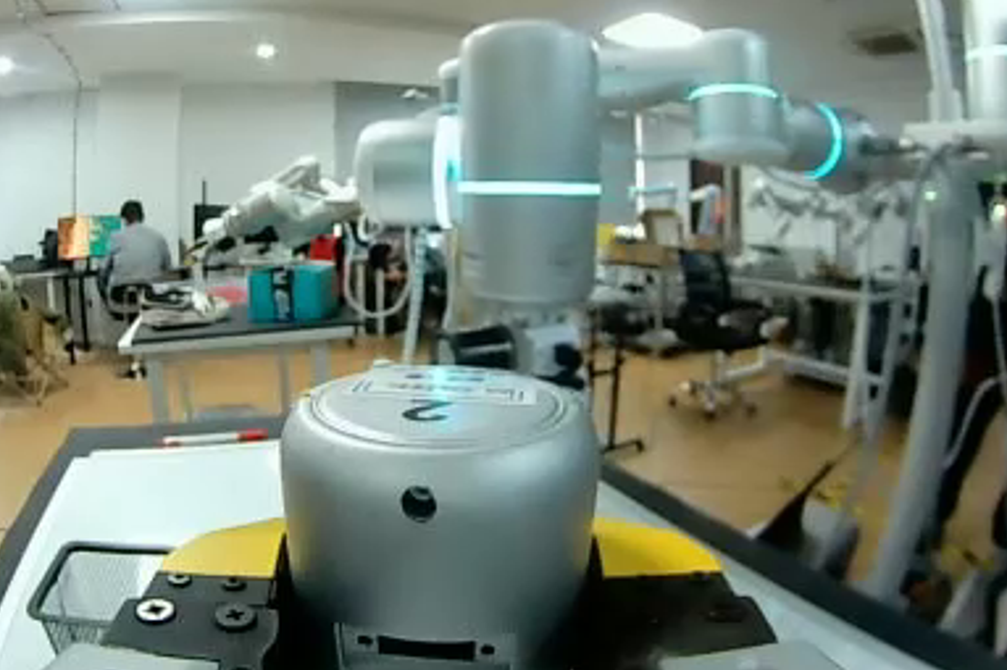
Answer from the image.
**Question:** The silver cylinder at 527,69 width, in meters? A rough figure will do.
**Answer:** 0.09 meters.

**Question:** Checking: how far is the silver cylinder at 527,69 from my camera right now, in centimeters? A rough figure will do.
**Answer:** 33 centimeters.

